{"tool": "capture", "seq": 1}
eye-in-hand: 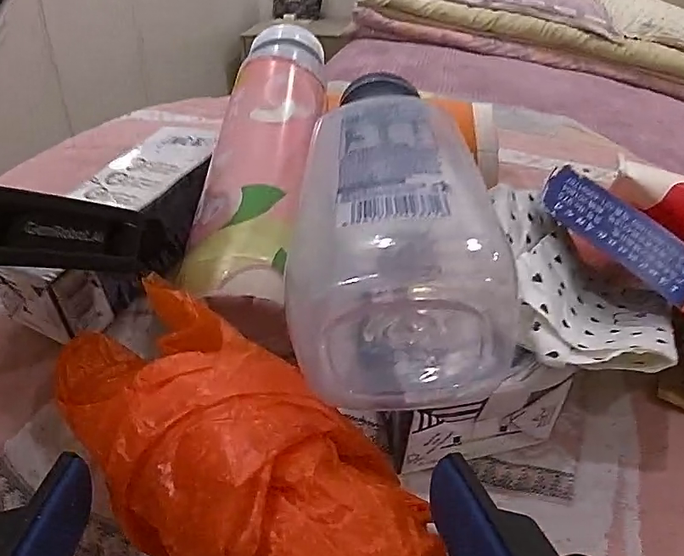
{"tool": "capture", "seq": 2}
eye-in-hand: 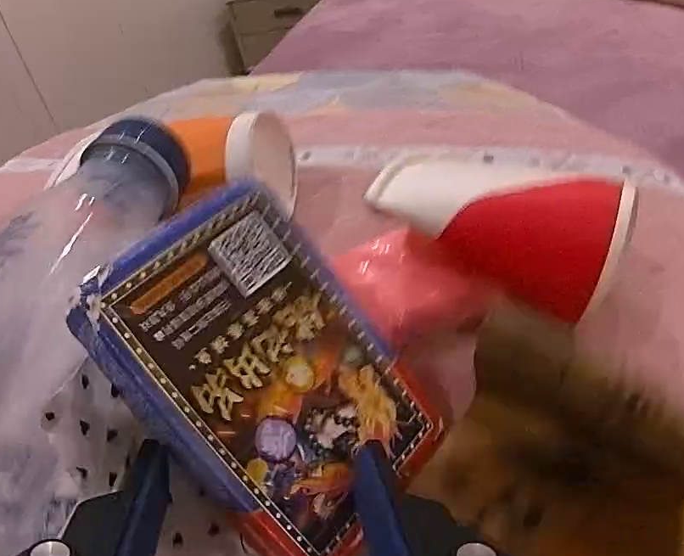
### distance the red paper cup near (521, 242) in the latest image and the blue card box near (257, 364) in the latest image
81 mm

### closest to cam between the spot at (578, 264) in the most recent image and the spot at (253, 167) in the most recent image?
the spot at (578, 264) in the most recent image

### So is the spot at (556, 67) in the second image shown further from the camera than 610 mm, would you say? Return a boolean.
true

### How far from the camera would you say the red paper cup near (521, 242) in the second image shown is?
142 mm

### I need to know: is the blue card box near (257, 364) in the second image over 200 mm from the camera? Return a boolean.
false

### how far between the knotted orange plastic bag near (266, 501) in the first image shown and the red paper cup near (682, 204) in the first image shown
217 mm

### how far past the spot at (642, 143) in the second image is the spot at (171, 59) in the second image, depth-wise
1073 mm

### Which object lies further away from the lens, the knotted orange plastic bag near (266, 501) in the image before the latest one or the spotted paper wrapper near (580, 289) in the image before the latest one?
the spotted paper wrapper

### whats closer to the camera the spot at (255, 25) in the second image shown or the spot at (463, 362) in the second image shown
the spot at (463, 362) in the second image shown

